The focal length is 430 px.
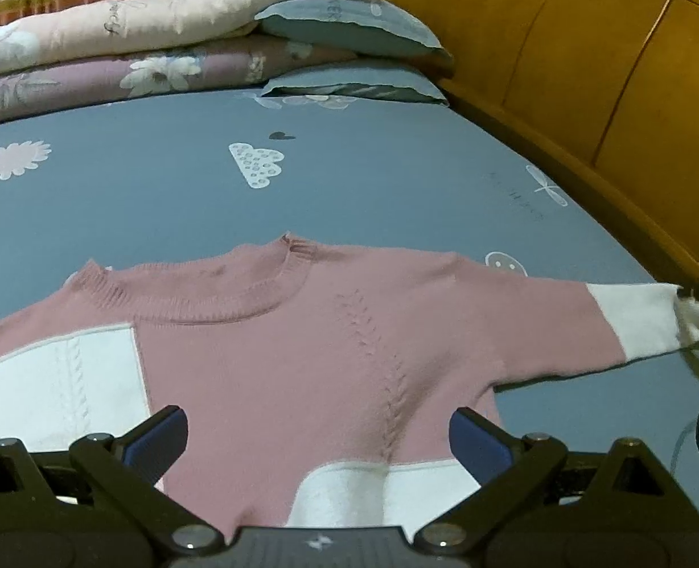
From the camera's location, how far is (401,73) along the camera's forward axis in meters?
0.907

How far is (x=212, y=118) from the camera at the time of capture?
662 millimetres

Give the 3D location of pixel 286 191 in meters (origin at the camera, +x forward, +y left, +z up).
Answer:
(0.503, 0.075, 0.112)

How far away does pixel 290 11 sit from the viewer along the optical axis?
713mm

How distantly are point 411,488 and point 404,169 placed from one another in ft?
1.560

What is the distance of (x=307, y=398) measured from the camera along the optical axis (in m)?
0.290

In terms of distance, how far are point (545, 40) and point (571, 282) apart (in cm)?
54.1

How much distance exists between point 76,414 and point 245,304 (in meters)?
0.164

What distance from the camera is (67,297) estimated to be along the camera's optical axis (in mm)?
309

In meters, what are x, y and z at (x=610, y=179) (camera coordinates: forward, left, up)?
(0.616, -0.448, 0.184)

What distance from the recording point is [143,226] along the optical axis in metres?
0.410

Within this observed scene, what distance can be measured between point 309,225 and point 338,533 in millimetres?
413

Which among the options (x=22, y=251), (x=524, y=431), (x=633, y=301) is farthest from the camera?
(x=633, y=301)

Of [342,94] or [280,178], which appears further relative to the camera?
[342,94]

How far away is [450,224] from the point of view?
1.716 feet

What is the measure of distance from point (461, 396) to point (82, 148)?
0.611 meters

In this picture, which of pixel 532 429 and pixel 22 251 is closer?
pixel 532 429

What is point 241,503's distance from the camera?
223mm

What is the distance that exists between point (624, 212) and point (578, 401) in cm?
40.8

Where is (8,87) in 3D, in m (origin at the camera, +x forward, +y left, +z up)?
(0.573, 0.662, 0.411)

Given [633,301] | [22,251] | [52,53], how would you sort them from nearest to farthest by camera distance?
[22,251]
[633,301]
[52,53]

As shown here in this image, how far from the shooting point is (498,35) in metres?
0.789

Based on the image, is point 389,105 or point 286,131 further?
point 389,105
